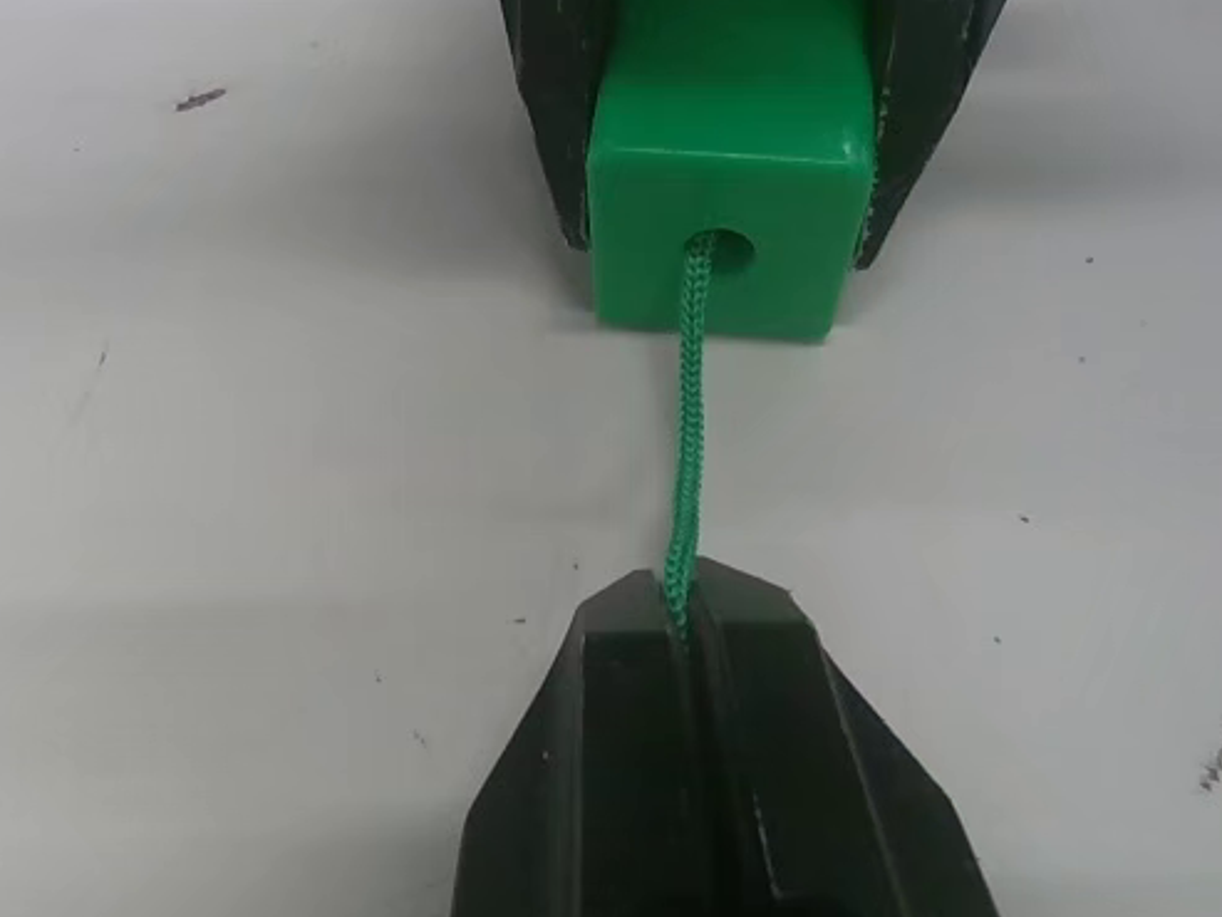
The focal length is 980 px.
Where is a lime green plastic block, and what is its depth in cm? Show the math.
Position in the image: (737, 127)
Edge pixels: (591, 146), (873, 162)
Apparent span = √((873 - 591)² + (162 - 146)²) = 282 px
Physical span ≈ 2.7 cm
Depth = focal length × physical span / apparent span = 980 × 2.7 / 282 = 9.4 cm
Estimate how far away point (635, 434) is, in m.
0.109
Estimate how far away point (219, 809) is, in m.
0.093
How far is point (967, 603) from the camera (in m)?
0.098
